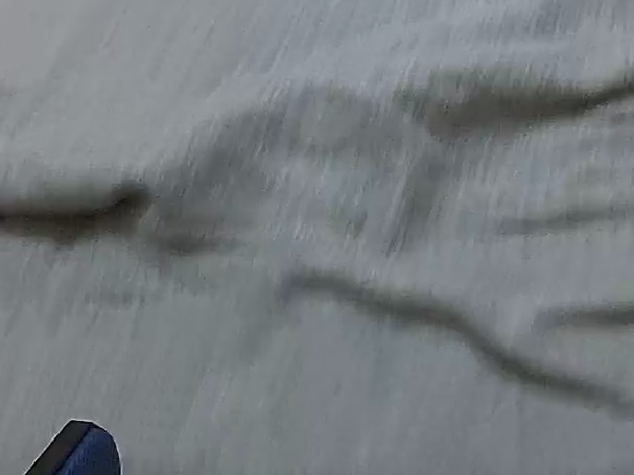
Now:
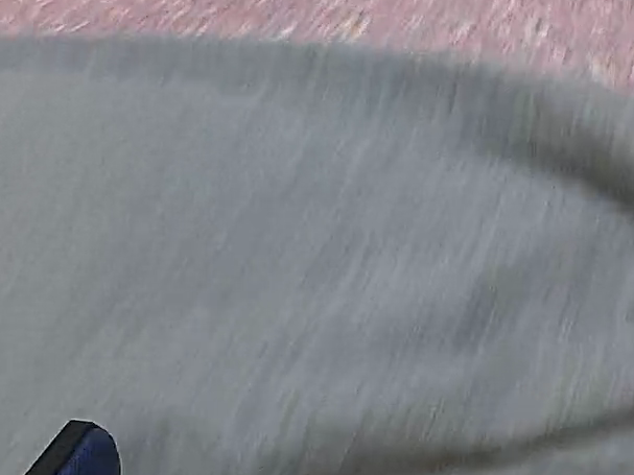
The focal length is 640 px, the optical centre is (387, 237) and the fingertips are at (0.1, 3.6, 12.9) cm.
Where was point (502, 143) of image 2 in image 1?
out of view
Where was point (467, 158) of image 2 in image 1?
out of view
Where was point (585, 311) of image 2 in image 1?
[626, 22]
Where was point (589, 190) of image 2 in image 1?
out of view
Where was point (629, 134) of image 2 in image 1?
out of view
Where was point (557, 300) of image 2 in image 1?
[598, 18]
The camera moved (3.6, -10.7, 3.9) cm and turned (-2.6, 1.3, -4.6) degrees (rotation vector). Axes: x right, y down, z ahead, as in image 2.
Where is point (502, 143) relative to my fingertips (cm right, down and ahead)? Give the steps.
In image 1: out of view, so can't triangulate
Estimated depth ~ 20.2 cm
Right of the camera = (x - centre x) * depth / focal length = (502 - 387) * 20.2 / 640 = 3.6 cm
Down from the camera = (y - centre y) * depth / focal length = (143 - 237) * 20.2 / 640 = -3.0 cm
Offset = (right, down, depth) - fingertips = (3.6, -3.0, 20.2) - (0.1, 3.6, 12.9) = (3.5, -6.6, 7.3) cm
Between the fingers? no
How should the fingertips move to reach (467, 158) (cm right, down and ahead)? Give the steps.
In image 1: out of view, so can't triangulate
Estimated depth ~ 20.4 cm
Right of the camera = (x - centre x) * depth / focal length = (467 - 387) * 20.4 / 640 = 2.5 cm
Down from the camera = (y - centre y) * depth / focal length = (158 - 237) * 20.4 / 640 = -2.5 cm
Offset = (right, down, depth) - fingertips = (2.5, -2.5, 20.4) - (0.1, 3.6, 12.9) = (2.4, -6.1, 7.5) cm
Between the fingers? no
